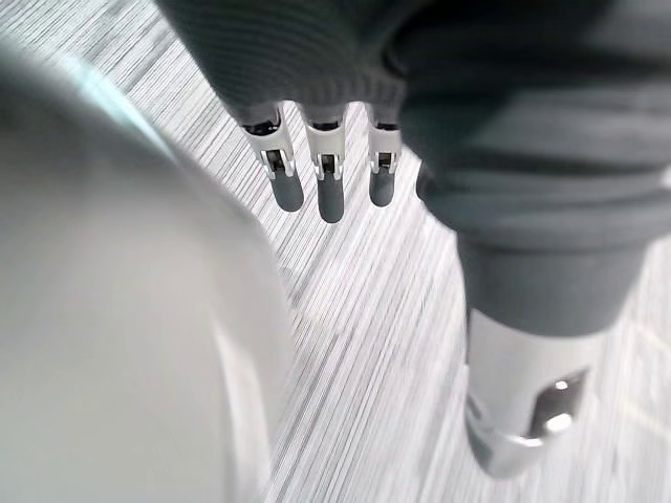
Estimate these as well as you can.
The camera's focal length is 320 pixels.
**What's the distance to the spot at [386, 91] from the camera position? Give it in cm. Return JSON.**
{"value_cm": 6.4}

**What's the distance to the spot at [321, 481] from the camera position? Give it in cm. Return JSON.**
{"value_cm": 52.8}

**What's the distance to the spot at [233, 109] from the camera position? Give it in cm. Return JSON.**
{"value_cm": 8.2}

